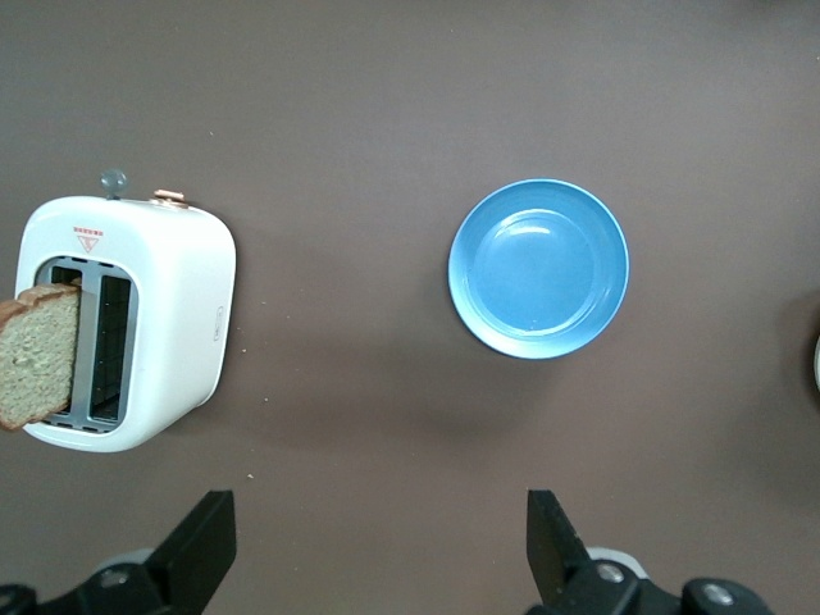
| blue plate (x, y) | (538, 268) |
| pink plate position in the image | not in the image |
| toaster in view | yes |
